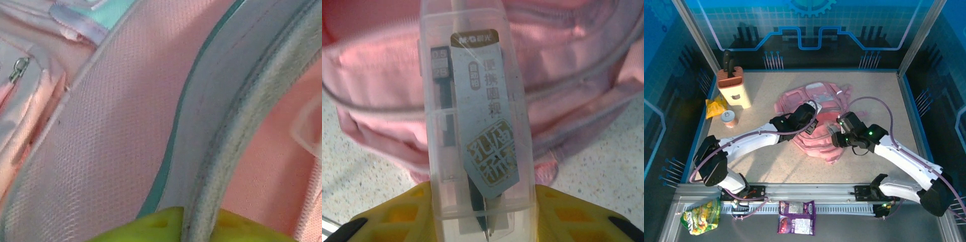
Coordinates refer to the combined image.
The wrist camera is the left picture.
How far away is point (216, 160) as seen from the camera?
0.242 ft

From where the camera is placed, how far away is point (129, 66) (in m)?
0.181

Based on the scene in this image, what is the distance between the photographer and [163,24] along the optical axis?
7.23 inches

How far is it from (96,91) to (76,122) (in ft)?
0.066

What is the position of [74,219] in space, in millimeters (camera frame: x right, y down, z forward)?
(-40, 46, 155)

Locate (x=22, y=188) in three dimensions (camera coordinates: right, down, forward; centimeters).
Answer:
(-7.1, 3.5, 17.3)

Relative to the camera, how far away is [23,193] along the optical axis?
0.171m

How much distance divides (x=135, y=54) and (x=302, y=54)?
11.6cm

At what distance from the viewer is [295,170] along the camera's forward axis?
0.471 feet

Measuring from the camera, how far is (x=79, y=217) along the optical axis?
155mm

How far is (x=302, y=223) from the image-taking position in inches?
5.16

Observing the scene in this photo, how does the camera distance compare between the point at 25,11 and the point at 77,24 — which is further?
the point at 25,11

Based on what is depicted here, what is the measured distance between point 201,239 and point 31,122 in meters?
0.155

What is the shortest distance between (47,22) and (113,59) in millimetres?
74

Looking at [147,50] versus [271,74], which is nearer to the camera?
[271,74]

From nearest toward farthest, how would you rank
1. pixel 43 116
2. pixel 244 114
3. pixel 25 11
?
pixel 244 114
pixel 43 116
pixel 25 11

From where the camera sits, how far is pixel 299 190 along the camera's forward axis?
0.459ft
